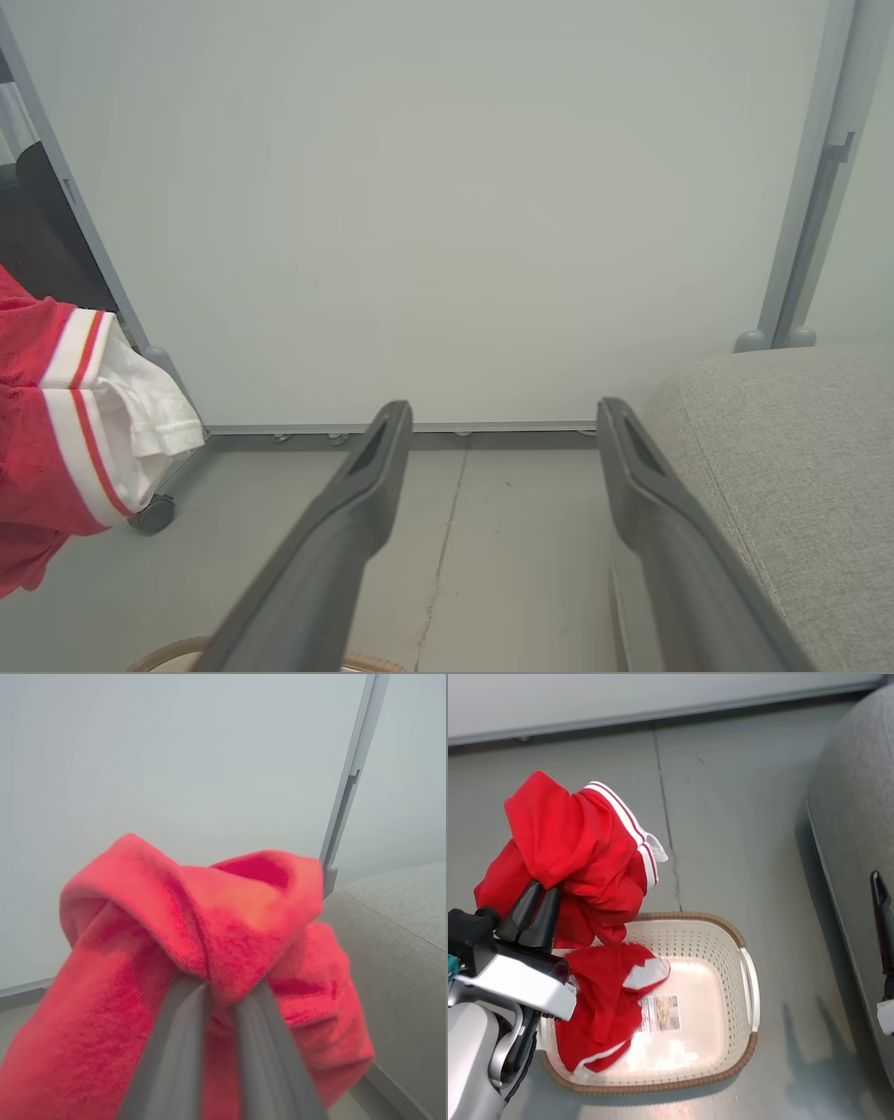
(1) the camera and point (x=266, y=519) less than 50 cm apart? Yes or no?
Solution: no
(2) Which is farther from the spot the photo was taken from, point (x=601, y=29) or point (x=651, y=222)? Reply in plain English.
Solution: Comparing point (x=651, y=222) and point (x=601, y=29), the more distant object is point (x=651, y=222).
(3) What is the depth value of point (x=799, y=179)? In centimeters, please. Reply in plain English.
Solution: Point (x=799, y=179) is at a depth of 55 cm.
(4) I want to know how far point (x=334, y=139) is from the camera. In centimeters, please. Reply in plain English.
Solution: Measured from the camera, point (x=334, y=139) is 62 cm away.
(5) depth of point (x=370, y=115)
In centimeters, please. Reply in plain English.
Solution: The distance from the camera to point (x=370, y=115) is 60 cm.
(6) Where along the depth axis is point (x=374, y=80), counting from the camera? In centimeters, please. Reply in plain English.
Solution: Point (x=374, y=80) is at a depth of 58 cm.
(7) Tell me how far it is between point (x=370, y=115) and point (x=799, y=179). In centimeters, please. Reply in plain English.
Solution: The Euclidean distance from point (x=370, y=115) to point (x=799, y=179) measures 55 cm.
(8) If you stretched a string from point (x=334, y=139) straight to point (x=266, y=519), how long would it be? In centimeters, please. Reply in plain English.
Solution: The straight-line distance between point (x=334, y=139) and point (x=266, y=519) is 58 cm.
